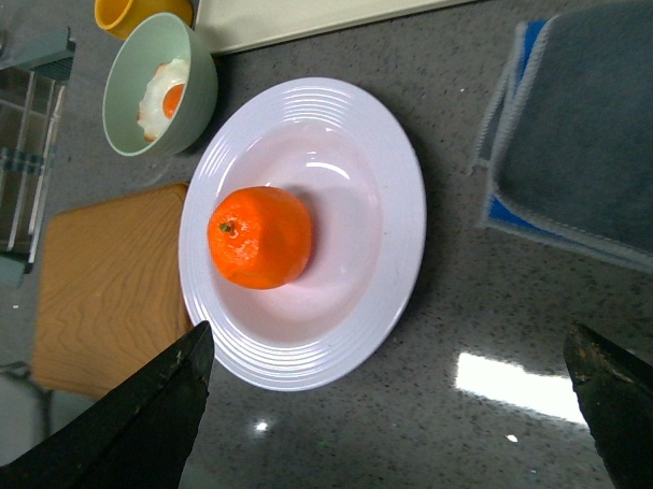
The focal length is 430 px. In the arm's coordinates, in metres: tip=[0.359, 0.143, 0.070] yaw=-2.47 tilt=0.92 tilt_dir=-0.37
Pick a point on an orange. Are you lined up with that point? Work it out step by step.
Orange: at (259, 228)
Spot straight below the gripper: (524, 339)
Error right in the picture ≈ -0.147 m
Error up in the picture ≈ 0.068 m
Picture right, in the arm's axes = (cos(yaw), sin(yaw)) = (cos(-2.47), sin(-2.47)) = (-0.783, -0.622)
Picture up, in the arm's axes = (-sin(yaw), cos(yaw)) = (0.622, -0.783)
Move = error right × picture right + error up × picture up = -0.147 × (-0.783, -0.622) + 0.068 × (0.622, -0.783) = (0.157, 0.038) m
Target = tip + move = (0.359, 0.143) + (0.157, 0.038) = (0.516, 0.181) m
Length of the move = √(0.157² + 0.038²) = 0.162 m
Lined up (within 0.02 m)? 0.162 ≥ 0.02, so no
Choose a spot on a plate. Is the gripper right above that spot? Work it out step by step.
Plate: at (316, 139)
Spot straight below the gripper: (524, 339)
Error right in the picture ≈ -0.131 m
Error up in the picture ≈ 0.144 m
Picture right, in the arm's axes = (cos(yaw), sin(yaw)) = (cos(-2.47), sin(-2.47)) = (-0.783, -0.622)
Picture up, in the arm's axes = (-sin(yaw), cos(yaw)) = (0.622, -0.783)
Move = error right × picture right + error up × picture up = -0.131 × (-0.783, -0.622) + 0.144 × (0.622, -0.783) = (0.192, -0.031) m
Target = tip + move = (0.359, 0.143) + (0.192, -0.031) = (0.551, 0.112) m
Length of the move = √(0.192² + (-0.031)²) = 0.194 m
Lined up (within 0.02 m)? 0.194 ≥ 0.02, so no
